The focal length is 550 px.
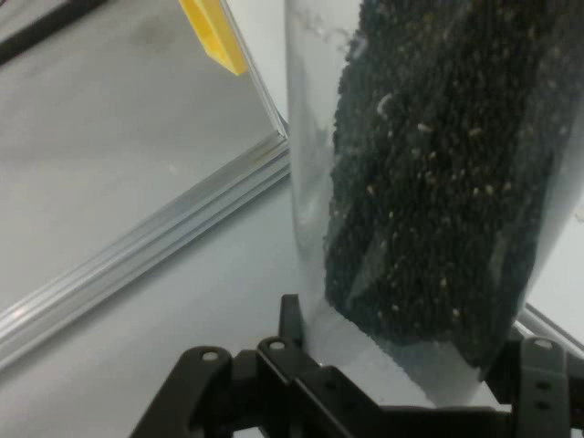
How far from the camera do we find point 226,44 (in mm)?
891

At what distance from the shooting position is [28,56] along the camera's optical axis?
64.77 inches

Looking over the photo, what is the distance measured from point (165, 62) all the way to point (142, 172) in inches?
15.83

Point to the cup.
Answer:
[429, 173]

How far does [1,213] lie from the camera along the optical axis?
116.7 centimetres

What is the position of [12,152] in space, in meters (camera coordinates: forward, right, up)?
(1.315, -0.661, 0.155)

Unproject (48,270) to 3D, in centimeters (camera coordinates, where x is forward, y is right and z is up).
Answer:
(103.0, -45.1, -9.7)

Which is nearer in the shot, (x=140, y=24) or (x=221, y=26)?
(x=221, y=26)

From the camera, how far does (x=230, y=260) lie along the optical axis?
2.981 feet

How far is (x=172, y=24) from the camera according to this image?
155.1cm

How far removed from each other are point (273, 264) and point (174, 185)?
0.342 m

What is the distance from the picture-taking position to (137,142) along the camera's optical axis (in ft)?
4.032

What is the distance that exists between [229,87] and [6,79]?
2.390 feet

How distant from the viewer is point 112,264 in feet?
3.045

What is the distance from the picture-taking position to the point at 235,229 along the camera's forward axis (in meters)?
0.954

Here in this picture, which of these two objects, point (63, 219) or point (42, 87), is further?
point (42, 87)

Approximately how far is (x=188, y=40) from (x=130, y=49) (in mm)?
175

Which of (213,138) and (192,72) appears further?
(192,72)
